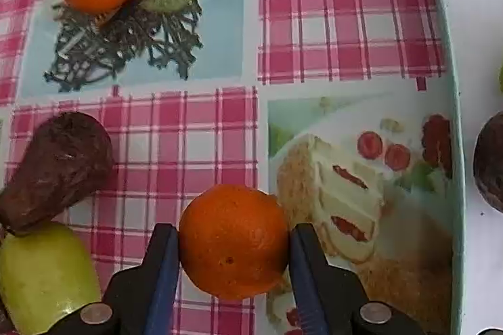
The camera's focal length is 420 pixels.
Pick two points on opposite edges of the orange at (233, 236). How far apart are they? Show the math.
Real span ≈ 3.5 cm
Endpoints: (233, 185), (233, 300)
Apparent span = 300 - 185 = 115 px
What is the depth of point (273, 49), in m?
0.158
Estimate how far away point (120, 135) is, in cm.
16.6
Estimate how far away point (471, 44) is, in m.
0.134
